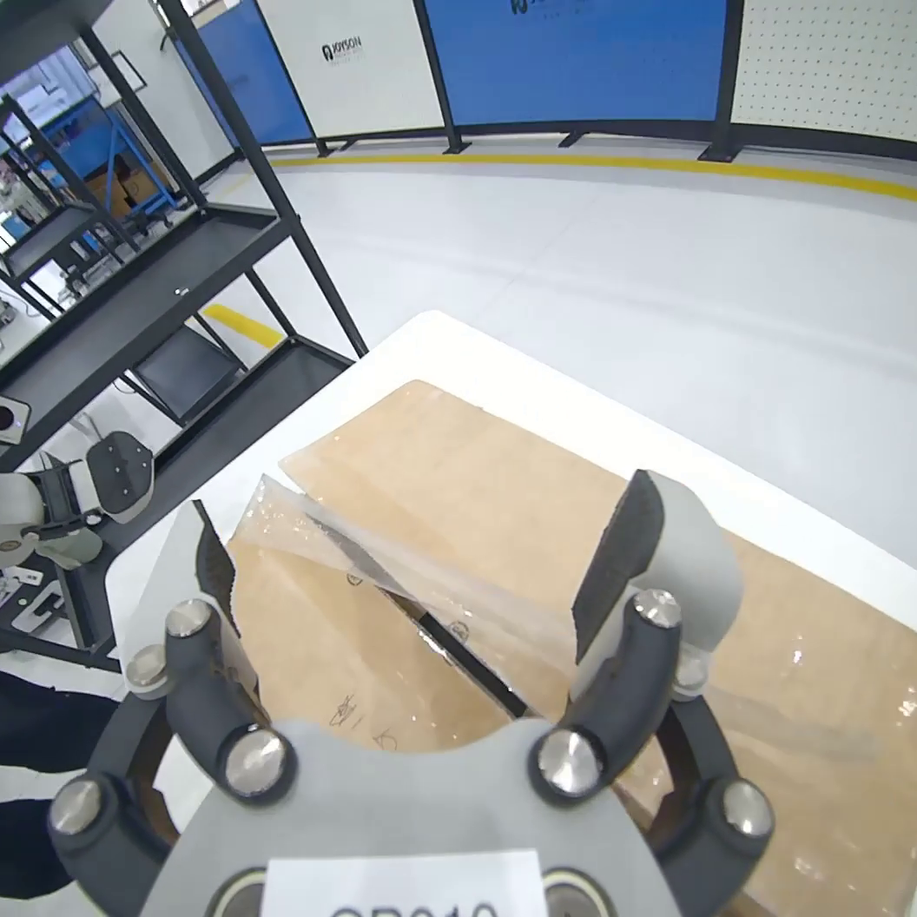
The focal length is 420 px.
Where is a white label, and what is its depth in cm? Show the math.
Location: (462, 883)
Edges: (266, 883), (542, 883)
Size in the image = 542 - 266 = 276 px
True size ≈ 3.5 cm
Distance from the camera = focal length * true size / size in the image = 420 * 3.5 / 276 = 5.3 cm
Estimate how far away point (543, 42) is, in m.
1.782
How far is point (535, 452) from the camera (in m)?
0.239
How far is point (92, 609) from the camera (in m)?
0.761
